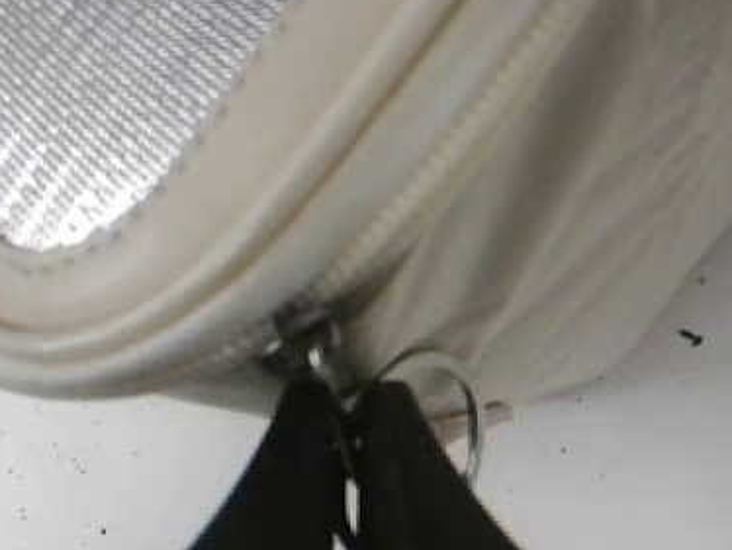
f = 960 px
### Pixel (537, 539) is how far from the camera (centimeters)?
21.0

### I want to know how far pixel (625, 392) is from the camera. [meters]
0.208

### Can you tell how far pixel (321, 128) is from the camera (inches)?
3.8

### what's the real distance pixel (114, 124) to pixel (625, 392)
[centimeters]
13.4

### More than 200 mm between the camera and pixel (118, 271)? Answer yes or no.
no

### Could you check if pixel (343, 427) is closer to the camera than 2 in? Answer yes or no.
no

